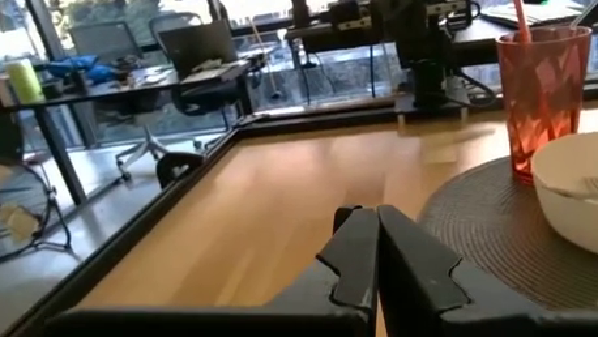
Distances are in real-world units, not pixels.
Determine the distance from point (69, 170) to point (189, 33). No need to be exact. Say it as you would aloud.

One hundred fifty-six centimetres.

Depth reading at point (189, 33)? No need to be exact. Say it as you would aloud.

Two hundred seventy-eight centimetres.

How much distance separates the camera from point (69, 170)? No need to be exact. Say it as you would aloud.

Three hundred forty-seven centimetres.

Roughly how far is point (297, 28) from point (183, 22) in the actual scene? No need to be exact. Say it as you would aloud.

Two hundred seventy-one centimetres.

